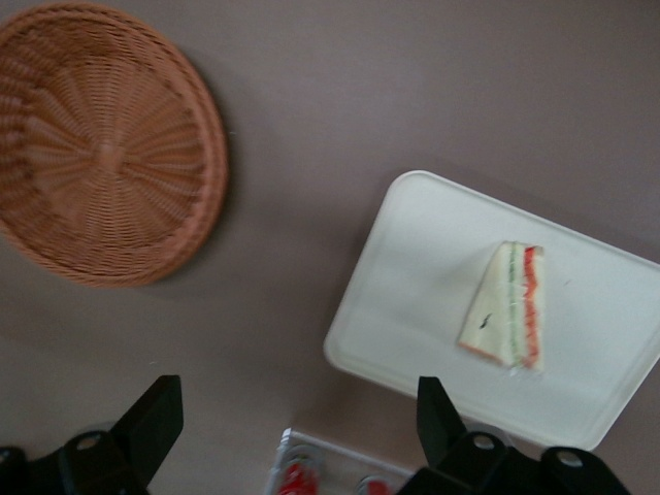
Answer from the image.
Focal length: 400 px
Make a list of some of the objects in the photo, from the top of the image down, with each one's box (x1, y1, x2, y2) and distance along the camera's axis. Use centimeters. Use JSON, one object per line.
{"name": "brown wicker basket", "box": [0, 3, 228, 287], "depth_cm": 46.2}
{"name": "white tray", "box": [325, 171, 660, 450], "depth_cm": 46.5}
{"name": "wrapped sandwich", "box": [458, 241, 544, 371], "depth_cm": 43.9}
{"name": "clear plastic container", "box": [264, 429, 414, 495], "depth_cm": 56.3}
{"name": "red bottle", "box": [277, 446, 321, 495], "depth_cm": 52.5}

